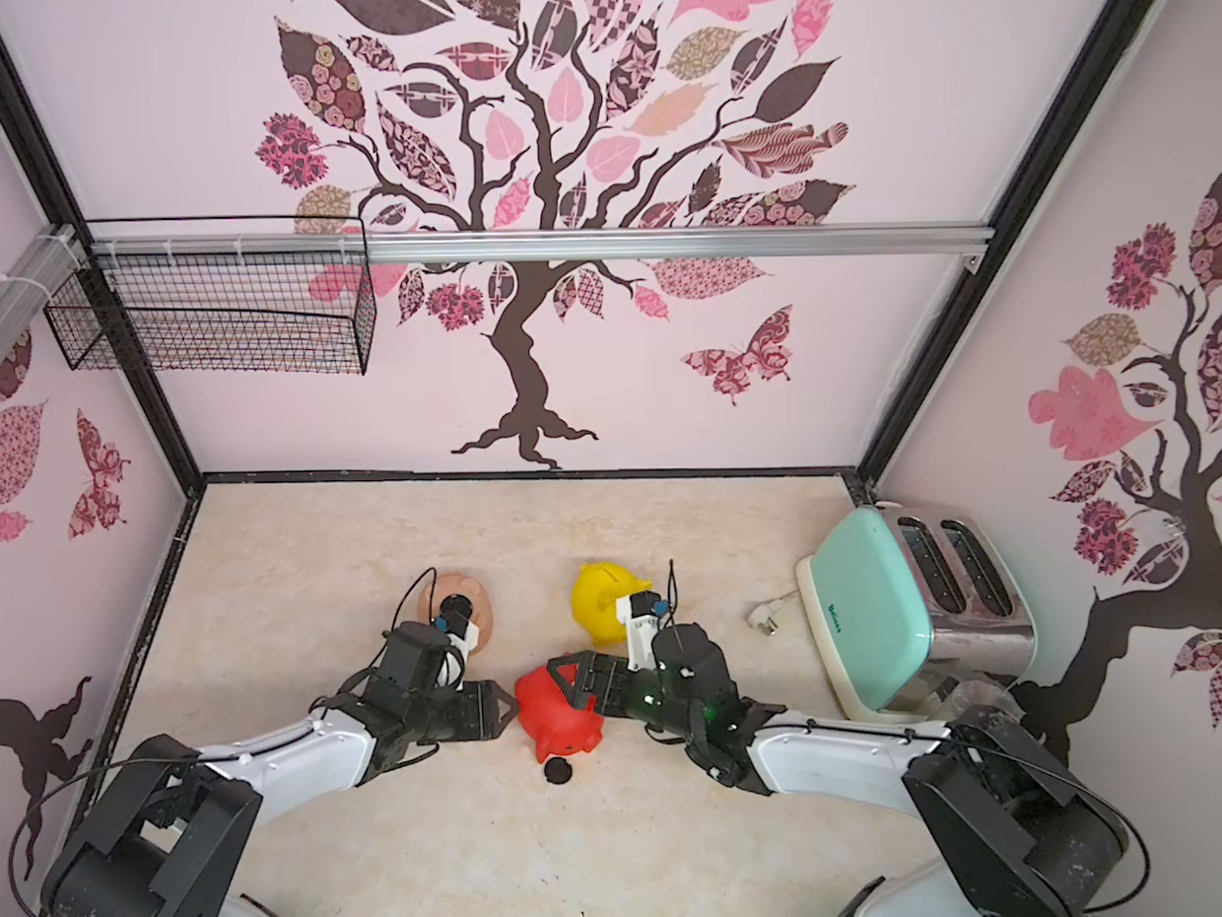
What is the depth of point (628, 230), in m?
0.955
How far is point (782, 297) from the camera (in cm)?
105.0
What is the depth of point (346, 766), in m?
0.617
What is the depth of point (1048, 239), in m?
0.900
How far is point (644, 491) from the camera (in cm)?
121.5
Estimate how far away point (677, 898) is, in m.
0.812
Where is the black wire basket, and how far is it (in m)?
(316, 317), 0.832 m
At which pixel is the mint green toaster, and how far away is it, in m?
(907, 606), 0.848 m
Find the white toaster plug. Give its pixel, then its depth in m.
(763, 616), 1.029 m
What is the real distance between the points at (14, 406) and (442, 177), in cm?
57.8
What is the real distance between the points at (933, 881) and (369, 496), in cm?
93.8
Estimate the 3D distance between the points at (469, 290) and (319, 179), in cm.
24.0
